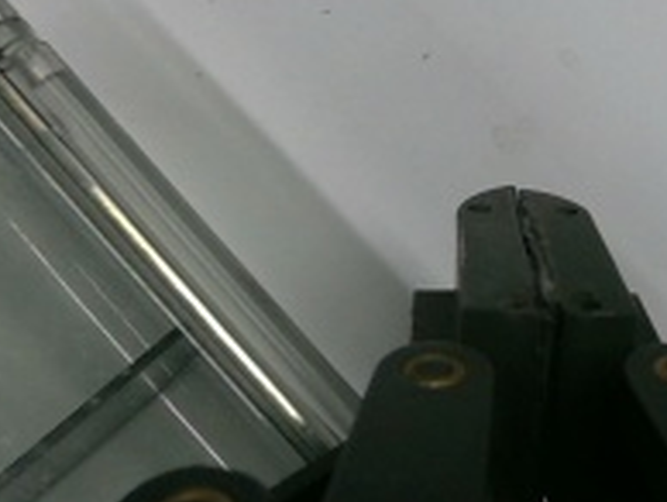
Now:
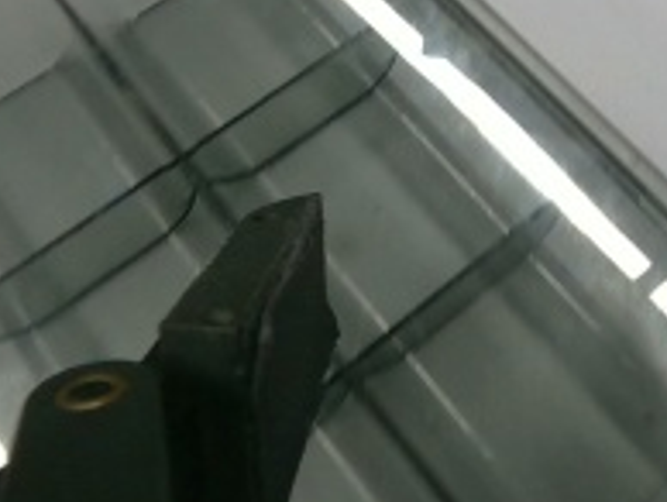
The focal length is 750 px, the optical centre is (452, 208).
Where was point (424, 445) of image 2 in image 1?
out of view
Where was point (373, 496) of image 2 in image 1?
out of view
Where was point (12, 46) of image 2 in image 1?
out of view
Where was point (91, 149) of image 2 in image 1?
out of view
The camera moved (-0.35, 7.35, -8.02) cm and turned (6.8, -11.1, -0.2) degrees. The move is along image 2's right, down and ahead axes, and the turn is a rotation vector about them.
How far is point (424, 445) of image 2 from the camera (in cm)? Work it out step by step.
In image 1: out of view, so can't triangulate
Depth by eye ≈ 16.4 cm
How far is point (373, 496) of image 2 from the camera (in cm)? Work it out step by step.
In image 1: out of view, so can't triangulate
Depth by eye ≈ 16.0 cm
